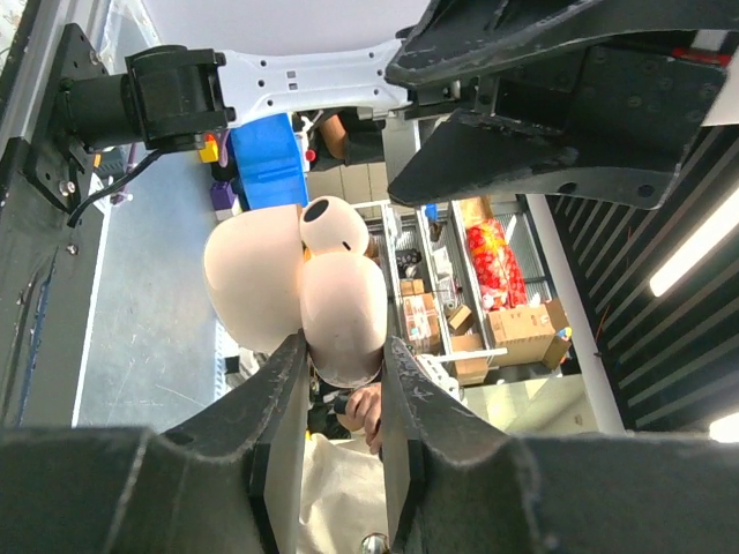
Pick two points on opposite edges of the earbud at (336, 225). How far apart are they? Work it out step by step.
Physical size: about 1.6 cm
Edges: (299, 226), (364, 225)
Size in pixels = sqrt((364 - 299)^2 + (226 - 225)^2) = 65 px
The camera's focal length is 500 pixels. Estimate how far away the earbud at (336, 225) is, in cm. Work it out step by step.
Depth = focal length * physical size / size in pixels = 500 * 1.6 / 65 = 12.3 cm
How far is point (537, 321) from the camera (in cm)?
378.3
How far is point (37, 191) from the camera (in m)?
0.407
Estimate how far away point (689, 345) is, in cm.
295.6
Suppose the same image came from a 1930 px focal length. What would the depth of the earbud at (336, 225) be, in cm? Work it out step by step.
Depth = focal length * physical size / size in pixels = 1930 * 1.6 / 65 = 47.5 cm
